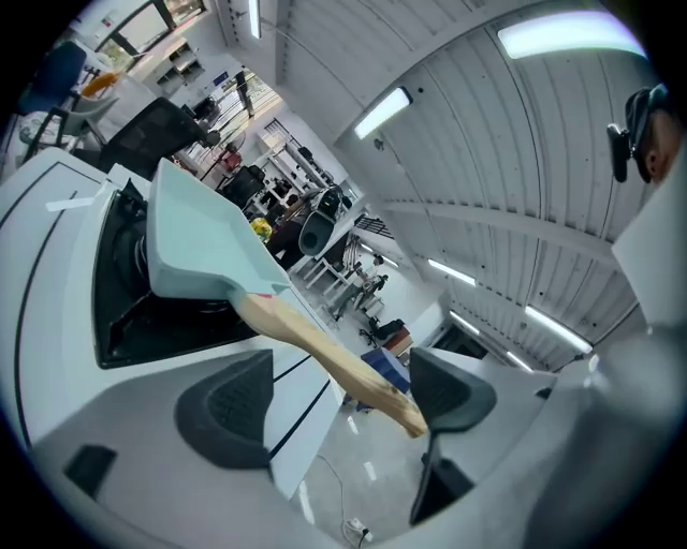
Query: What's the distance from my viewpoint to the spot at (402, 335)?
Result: About 4.29 m.
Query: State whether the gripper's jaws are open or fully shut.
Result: Open.
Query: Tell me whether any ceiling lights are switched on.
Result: Yes, several ceiling lights are on.
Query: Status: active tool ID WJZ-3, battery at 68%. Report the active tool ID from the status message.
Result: WJZ-3
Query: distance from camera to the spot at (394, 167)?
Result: About 2.54 m.
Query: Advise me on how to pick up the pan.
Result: Grip it firmly by the handle.
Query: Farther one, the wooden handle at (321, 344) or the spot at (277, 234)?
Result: The spot at (277, 234).
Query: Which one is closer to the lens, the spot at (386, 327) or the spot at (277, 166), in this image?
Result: The spot at (277, 166).
